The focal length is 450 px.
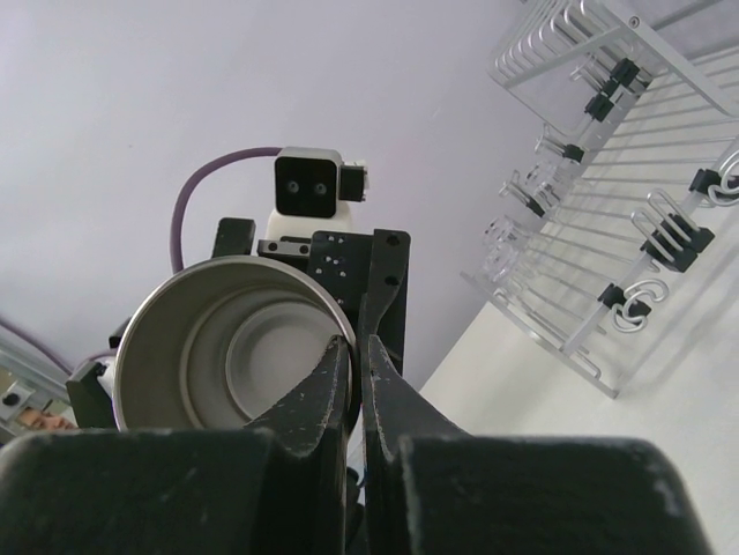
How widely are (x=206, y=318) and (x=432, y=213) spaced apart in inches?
26.01

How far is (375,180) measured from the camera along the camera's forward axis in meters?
0.78

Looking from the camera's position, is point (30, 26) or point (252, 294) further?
point (30, 26)

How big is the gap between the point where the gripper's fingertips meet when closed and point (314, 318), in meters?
0.04

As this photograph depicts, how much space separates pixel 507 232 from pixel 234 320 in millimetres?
469

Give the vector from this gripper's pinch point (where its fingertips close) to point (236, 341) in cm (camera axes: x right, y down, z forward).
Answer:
(-5.0, 0.4, 3.5)

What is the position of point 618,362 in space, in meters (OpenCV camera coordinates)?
(0.242, 0.079, 0.437)

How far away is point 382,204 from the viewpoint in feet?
2.58

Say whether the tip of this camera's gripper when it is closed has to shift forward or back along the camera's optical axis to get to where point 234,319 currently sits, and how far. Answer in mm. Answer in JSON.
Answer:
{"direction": "forward", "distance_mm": 32}

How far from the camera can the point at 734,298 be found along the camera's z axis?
0.37m

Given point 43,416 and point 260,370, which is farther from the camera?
point 43,416

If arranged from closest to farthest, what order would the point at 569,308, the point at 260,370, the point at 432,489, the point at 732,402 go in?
the point at 432,489
the point at 260,370
the point at 732,402
the point at 569,308

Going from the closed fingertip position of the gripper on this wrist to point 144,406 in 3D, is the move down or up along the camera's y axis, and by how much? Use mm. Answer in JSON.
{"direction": "down", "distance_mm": 23}

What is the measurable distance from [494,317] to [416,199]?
0.794ft

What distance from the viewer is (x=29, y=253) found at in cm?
76.8

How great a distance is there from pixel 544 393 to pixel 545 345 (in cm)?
10.8

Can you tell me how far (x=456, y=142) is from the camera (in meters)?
0.77

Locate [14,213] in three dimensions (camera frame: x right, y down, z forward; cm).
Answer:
(-59.7, -11.4, 75.2)

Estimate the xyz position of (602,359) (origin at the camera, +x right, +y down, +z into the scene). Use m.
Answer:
(0.238, 0.080, 0.460)

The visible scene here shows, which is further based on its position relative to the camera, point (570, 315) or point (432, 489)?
point (570, 315)

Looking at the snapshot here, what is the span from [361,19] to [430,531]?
81.8 cm

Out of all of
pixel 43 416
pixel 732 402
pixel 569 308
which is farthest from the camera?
pixel 43 416

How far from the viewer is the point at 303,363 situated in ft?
0.62

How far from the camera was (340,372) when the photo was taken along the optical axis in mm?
107

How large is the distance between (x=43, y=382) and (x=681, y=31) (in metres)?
1.12

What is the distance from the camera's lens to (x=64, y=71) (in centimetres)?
71.0

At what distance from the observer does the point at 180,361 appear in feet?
0.55
